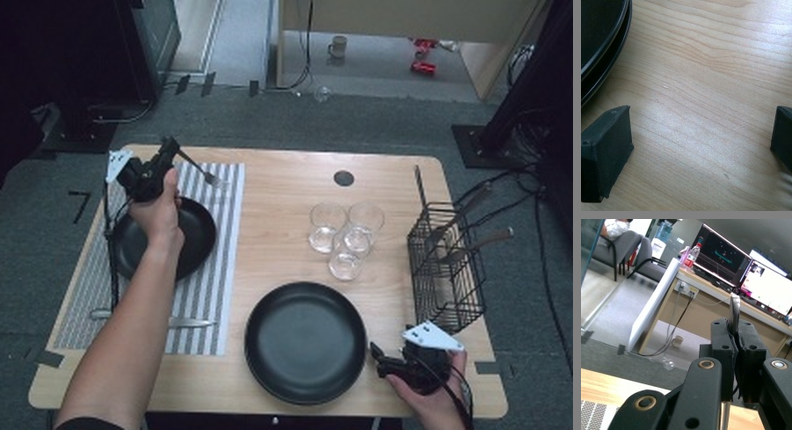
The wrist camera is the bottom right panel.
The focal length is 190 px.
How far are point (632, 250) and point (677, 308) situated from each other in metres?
2.284

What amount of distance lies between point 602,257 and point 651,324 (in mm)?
1856

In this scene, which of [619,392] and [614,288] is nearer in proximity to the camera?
[619,392]

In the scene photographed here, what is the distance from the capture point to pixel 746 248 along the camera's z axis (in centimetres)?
442.0

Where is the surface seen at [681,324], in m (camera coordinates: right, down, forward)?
(-0.032, -0.003, 1.506)

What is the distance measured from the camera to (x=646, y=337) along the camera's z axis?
1.555 metres

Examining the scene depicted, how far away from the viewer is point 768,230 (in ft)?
12.930

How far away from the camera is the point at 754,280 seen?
74.37 inches

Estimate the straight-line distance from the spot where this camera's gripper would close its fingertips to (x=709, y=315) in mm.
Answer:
1414

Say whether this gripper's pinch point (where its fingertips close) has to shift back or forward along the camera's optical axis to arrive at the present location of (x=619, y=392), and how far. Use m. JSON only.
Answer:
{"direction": "forward", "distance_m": 0.161}

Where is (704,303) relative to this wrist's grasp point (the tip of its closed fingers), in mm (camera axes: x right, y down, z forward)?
(117, -166, 1356)

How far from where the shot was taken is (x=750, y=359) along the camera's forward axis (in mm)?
77

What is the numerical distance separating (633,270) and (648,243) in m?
0.555

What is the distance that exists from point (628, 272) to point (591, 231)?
2287mm

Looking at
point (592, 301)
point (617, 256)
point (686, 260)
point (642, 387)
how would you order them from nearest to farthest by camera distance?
point (642, 387), point (686, 260), point (592, 301), point (617, 256)

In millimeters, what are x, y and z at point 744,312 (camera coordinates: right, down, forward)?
(493, -100, 1555)

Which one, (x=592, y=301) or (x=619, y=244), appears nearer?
(x=592, y=301)

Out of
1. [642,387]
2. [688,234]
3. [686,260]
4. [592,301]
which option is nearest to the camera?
[642,387]

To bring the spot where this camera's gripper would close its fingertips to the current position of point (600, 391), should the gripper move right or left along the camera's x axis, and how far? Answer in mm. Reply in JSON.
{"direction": "left", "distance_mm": 134}

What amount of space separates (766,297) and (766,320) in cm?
41.1

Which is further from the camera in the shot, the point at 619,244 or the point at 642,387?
the point at 619,244

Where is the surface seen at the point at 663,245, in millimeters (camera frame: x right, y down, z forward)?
(-501, -1755, 4357)

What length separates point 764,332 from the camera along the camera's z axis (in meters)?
1.669

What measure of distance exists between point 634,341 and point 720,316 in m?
0.700

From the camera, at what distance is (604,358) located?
4.529ft

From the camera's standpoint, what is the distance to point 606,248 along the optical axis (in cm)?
280.8

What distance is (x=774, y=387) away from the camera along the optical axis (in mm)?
59
